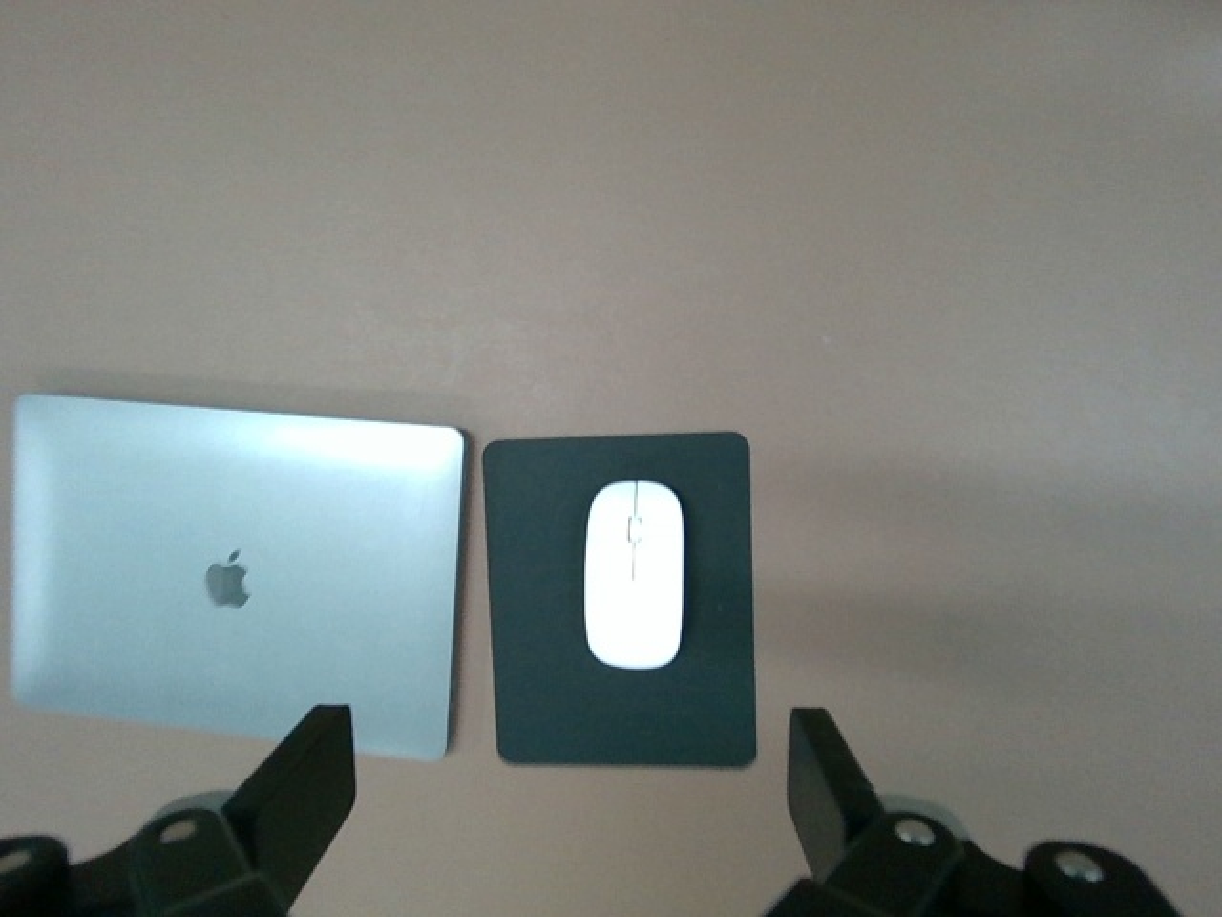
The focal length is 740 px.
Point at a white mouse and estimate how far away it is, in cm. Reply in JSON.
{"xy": [634, 530], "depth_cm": 43.5}
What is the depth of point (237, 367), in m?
0.471
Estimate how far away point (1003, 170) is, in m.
0.420
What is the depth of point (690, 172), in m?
0.437
